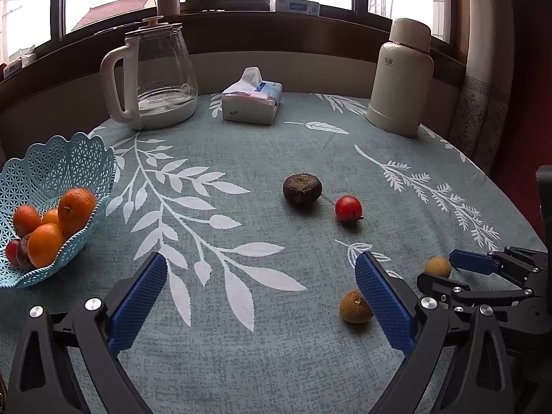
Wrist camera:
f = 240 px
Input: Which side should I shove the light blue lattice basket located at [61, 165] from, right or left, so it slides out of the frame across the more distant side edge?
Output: left
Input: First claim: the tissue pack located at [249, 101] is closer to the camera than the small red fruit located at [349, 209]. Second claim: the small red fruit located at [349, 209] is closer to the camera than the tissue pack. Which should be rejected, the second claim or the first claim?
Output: the first claim
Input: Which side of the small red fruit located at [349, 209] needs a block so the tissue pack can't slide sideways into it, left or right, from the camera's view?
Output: left
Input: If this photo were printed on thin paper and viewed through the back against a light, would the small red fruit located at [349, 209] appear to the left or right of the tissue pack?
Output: left
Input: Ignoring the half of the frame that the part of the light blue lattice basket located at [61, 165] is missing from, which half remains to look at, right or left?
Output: left
